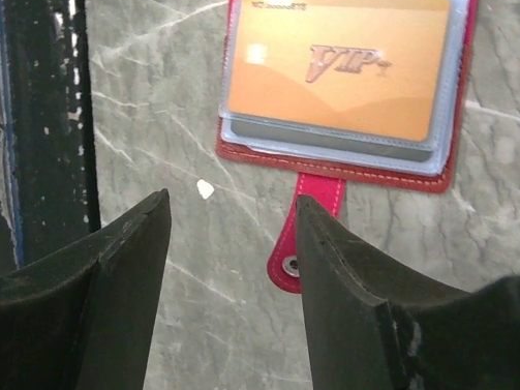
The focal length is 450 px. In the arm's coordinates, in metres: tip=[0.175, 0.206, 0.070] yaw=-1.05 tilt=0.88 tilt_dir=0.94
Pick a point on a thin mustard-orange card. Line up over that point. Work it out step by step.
Thin mustard-orange card: at (337, 54)
Spot straight below the gripper: (295, 178)
Gap right in the picture: about 0.021 m
Gap up in the picture: about 0.054 m
Picture right, in the arm's axes = (cos(yaw), sin(yaw)) = (cos(-1.05), sin(-1.05)) = (0.498, -0.867)
Picture up, in the arm's axes = (-sin(yaw), cos(yaw)) = (0.867, 0.498)
Move = gap right * picture right + gap up * picture up = 0.021 * (0.498, -0.867) + 0.054 * (0.867, 0.498) = (0.057, 0.009) m
Goal = tip + move = (0.175, 0.206) + (0.057, 0.009) = (0.232, 0.215) m
Distance to move = sqrt(0.057^2 + 0.009^2) = 0.058 m
Lined up before moving (within 0.02 m)? 0.058 >= 0.02, so no
